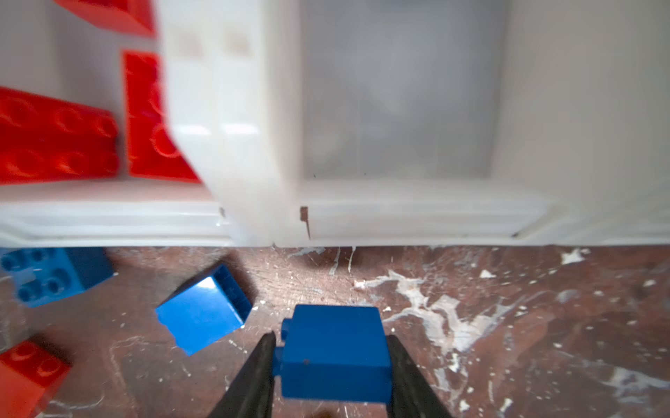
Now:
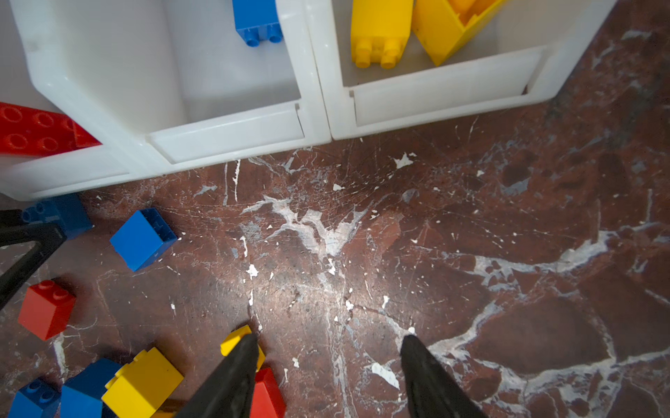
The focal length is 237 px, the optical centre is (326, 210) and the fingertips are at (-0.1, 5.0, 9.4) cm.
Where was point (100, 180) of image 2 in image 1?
[170, 239]
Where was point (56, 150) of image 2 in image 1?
[84, 174]
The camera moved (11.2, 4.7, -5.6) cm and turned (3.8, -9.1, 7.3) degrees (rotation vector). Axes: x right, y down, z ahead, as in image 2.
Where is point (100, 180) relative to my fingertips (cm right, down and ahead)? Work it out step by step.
Same point in image 1: (170, 239)
Lens distortion: small
With the camera's turn undone = (170, 239) rotated by (-3.8, 9.1, -7.3) degrees = (223, 268)
Parallax in x = 223 − 100 = 123 px
Pixels from centre = 223 − 326 = -103 px
Depth = (focal length × move right − pixels from centre × move ahead) / parallax = (237 × 11.2 − (-103) × (-5.6)) / 123 = (2654.4 − 576.8) / 123 = 2077.6 / 123 = 16.9 cm
Right of the camera ≈ -16.2 cm
Down from the camera ≈ -2.0 cm
From the fingertips = (right, down, depth) − fingertips = (-16.2, -2.0, 16.9) − (-0.1, 5.0, 9.4) = (-16.1, -7.0, 7.5) cm
Between the fingers? no
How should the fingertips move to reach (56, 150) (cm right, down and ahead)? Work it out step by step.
Same point in image 1: (84, 174)
Lens distortion: small
With the camera's turn undone = (84, 174) rotated by (-3.8, 9.1, -7.3) degrees = (150, 218)
Parallax in x = 150 − 56 = 94 px
Pixels from centre = 150 − 326 = -176 px
Depth = (focal length × move right − pixels from centre × move ahead) / parallax = (237 × 11.2 − (-176) × (-5.6)) / 94 = (2654.4 − 985.6) / 94 = 1668.8 / 94 = 17.8 cm
Right of the camera ≈ -20.4 cm
Down from the camera ≈ -4.2 cm
From the fingertips = (right, down, depth) − fingertips = (-20.4, -4.2, 17.8) − (-0.1, 5.0, 9.4) = (-20.3, -9.2, 8.4) cm
Between the fingers? no
